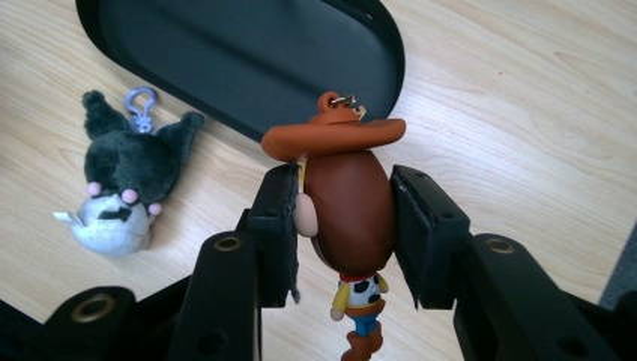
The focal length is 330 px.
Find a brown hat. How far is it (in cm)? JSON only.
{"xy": [335, 134], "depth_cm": 9.0}
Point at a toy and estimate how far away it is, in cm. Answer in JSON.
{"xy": [135, 158], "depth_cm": 24.8}
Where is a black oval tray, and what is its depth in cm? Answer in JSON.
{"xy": [247, 56], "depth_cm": 29.5}
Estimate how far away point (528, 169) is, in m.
0.282
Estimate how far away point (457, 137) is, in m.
0.286
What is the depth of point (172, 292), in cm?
6.9
